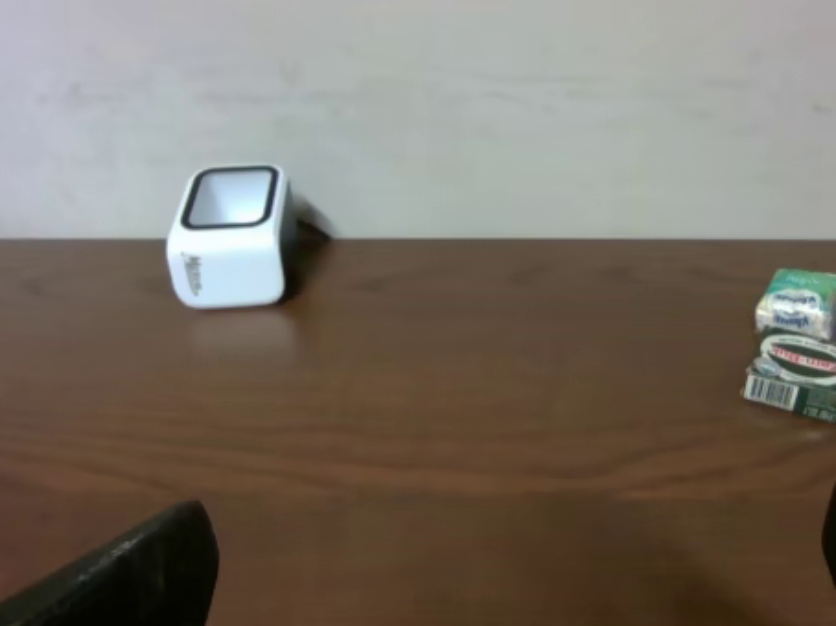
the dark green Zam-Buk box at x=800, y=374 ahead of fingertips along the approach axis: 26.1 cm
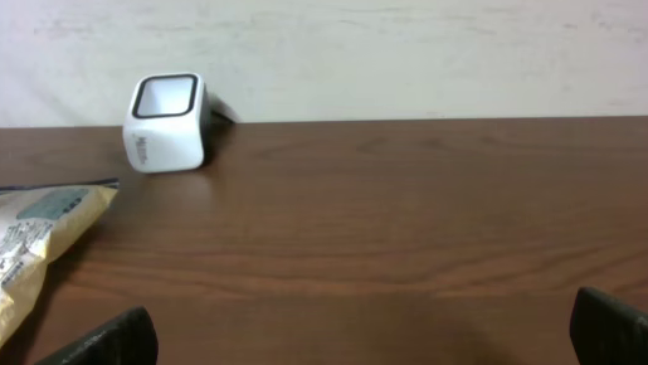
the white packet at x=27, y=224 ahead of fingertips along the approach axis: 22.2 cm
